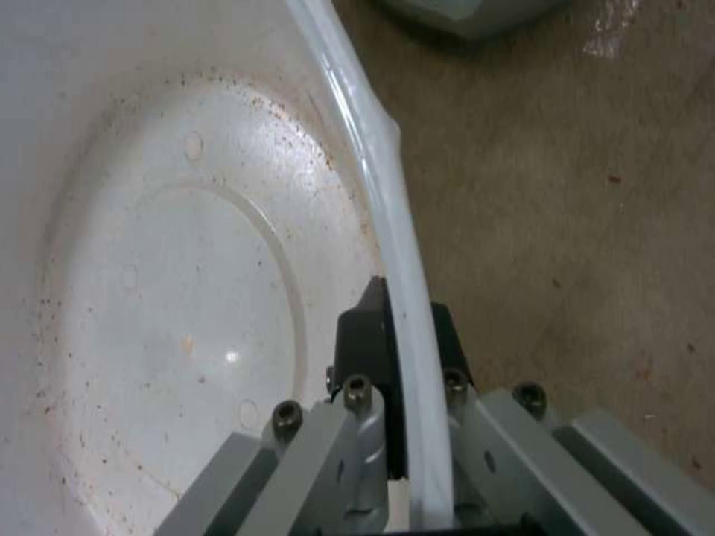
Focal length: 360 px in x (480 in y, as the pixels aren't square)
Is the camera more than 80 cm away from the spot at pixel 501,51? Return a boolean. False
Is the camera more than 120 cm away from the spot at pixel 591,370? Return a boolean. False
Is the camera more than 200 cm away from the spot at pixel 511,319? Return a boolean. False
Is the camera more than 100 cm away from the spot at pixel 417,75? Return a boolean. False
